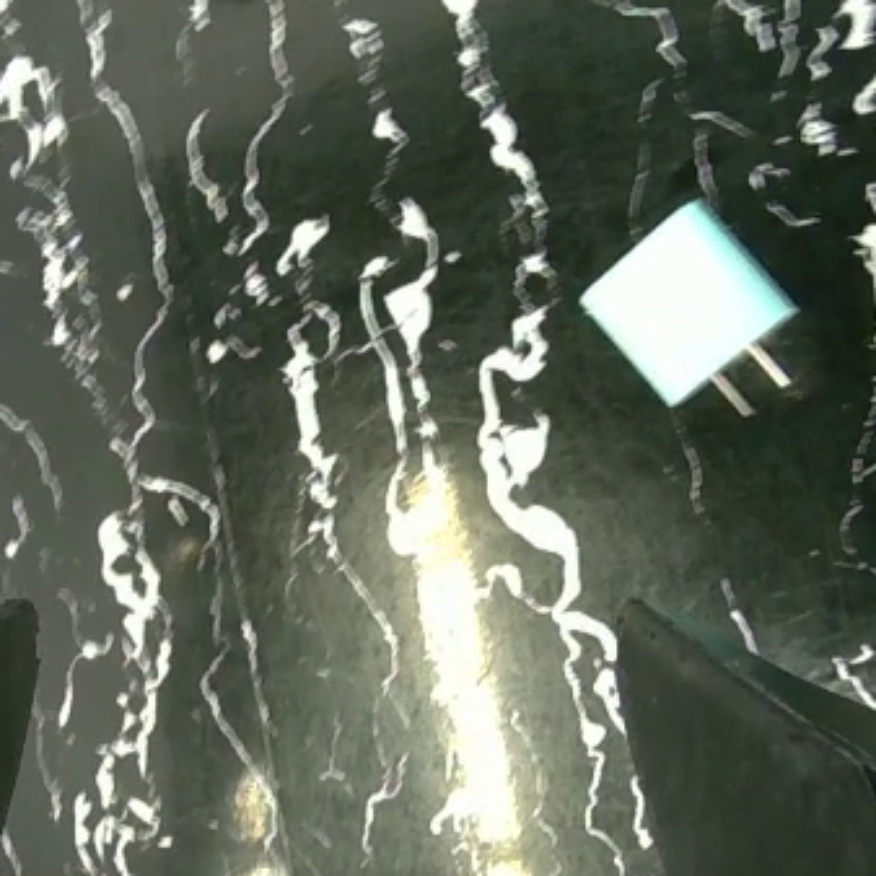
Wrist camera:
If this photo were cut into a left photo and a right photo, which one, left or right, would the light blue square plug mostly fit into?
right

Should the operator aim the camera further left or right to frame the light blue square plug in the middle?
right

